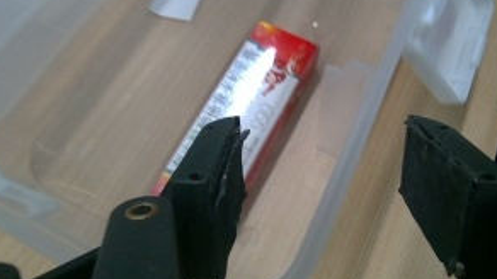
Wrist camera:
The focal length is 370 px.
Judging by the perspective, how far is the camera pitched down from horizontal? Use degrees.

68 deg

